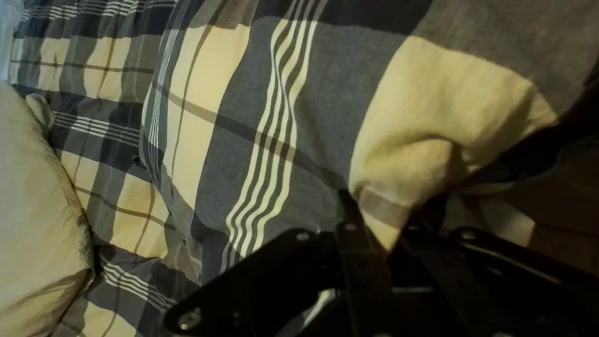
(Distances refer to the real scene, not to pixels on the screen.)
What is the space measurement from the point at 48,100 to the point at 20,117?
9.1 cm

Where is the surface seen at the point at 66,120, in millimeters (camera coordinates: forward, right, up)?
(936, -640, 136)

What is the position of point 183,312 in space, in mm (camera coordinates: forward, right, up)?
(86, -30, -36)

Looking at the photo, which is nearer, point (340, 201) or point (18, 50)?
point (340, 201)

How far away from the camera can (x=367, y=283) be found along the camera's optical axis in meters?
0.09

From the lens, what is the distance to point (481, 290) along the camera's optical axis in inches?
3.43

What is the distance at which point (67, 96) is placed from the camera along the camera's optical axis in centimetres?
96.3

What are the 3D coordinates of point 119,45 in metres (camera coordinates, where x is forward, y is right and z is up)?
(0.847, -0.448, 0.308)

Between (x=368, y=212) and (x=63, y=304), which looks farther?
(x=63, y=304)

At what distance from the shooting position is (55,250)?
778 millimetres

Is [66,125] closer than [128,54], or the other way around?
[128,54]

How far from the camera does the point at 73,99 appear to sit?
3.098 ft

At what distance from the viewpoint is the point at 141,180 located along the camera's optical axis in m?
0.72

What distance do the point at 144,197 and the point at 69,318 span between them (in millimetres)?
341

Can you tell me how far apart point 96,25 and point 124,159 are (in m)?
0.41

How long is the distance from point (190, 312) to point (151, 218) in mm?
698

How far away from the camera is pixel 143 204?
726 mm

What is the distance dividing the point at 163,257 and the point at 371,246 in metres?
0.67

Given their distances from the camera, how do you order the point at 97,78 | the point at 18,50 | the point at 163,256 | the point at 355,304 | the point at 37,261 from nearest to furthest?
the point at 355,304 < the point at 163,256 < the point at 37,261 < the point at 97,78 < the point at 18,50

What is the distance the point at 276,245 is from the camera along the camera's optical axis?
11.6cm

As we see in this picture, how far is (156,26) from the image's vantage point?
750mm

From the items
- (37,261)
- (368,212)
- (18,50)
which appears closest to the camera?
(368,212)

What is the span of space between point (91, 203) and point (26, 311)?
0.26 meters
